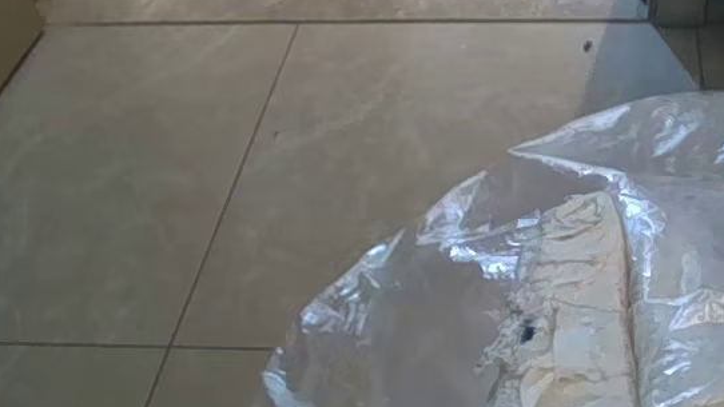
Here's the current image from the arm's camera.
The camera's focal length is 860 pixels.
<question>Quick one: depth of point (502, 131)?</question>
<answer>About 116 centimeters.</answer>
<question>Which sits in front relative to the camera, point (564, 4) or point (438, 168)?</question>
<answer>Point (438, 168).</answer>
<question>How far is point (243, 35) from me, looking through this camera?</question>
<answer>About 142 centimeters.</answer>
